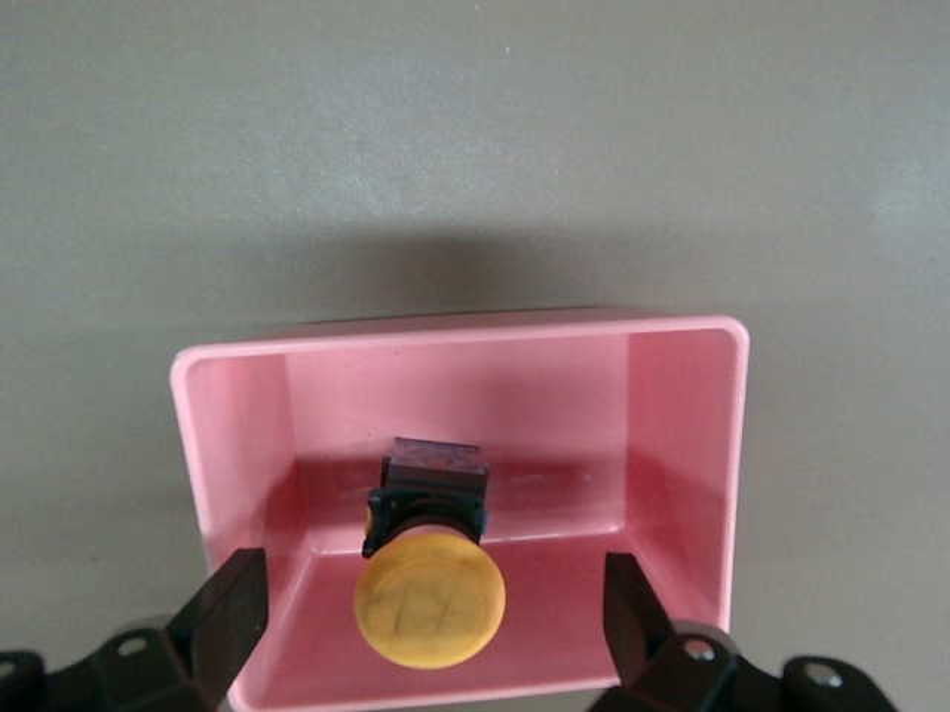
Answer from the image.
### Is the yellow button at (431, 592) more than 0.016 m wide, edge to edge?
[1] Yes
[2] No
[1]

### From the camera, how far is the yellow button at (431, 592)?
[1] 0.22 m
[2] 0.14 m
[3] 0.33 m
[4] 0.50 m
[2]

